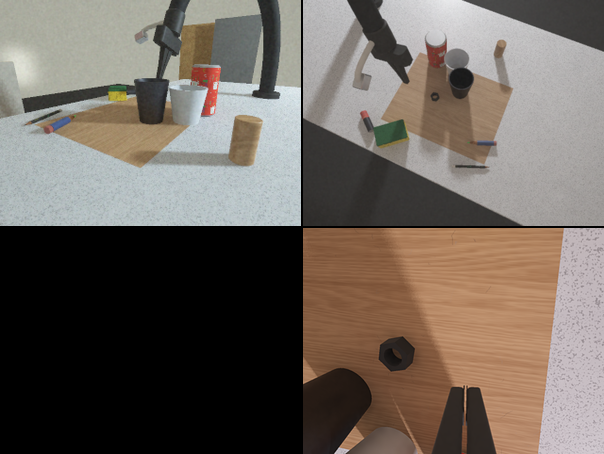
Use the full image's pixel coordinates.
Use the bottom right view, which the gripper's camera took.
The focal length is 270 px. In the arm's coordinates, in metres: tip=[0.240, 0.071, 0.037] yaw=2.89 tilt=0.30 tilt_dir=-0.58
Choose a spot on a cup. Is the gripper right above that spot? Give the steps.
Cup: pixel (319, 413)
Going straight down, the gripper lands at: (491, 343)
Error right in the picture ~ -0.121 m
Error up in the picture ~ -0.053 m
Picture right, in the arm's axes = (cos(yaw), sin(yaw)) = (cos(2.89), sin(2.89)) = (-0.969, 0.249)
Picture up, in the arm's axes = (-sin(yaw), cos(yaw)) = (-0.249, -0.969)
Move = error right * picture right + error up * picture up = -0.121 * (-0.969, 0.249) + (-0.053) * (-0.249, -0.969) = (0.130, 0.021) m
Target = tip + move = (0.240, 0.071) + (0.130, 0.021) = (0.370, 0.092) m
Distance to move = sqrt(0.130**2 + 0.021**2) = 0.132 m
Lined up (within 0.02 m)? 0.132 >= 0.02, so no
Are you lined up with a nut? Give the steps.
Nut: pixel (390, 357)
Going straight down, the gripper lands at: (491, 343)
Error right in the picture ~ -0.088 m
Error up in the picture ~ -0.025 m
Picture right, in the arm's axes = (cos(yaw), sin(yaw)) = (cos(2.89), sin(2.89)) = (-0.969, 0.249)
Picture up, in the arm's axes = (-sin(yaw), cos(yaw)) = (-0.249, -0.969)
Move = error right * picture right + error up * picture up = -0.088 * (-0.969, 0.249) + (-0.025) * (-0.249, -0.969) = (0.091, 0.002) m
Target = tip + move = (0.240, 0.071) + (0.091, 0.002) = (0.331, 0.073) m
Distance to move = sqrt(0.091**2 + 0.002**2) = 0.091 m
Lined up (within 0.02 m)? 0.091 >= 0.02, so no
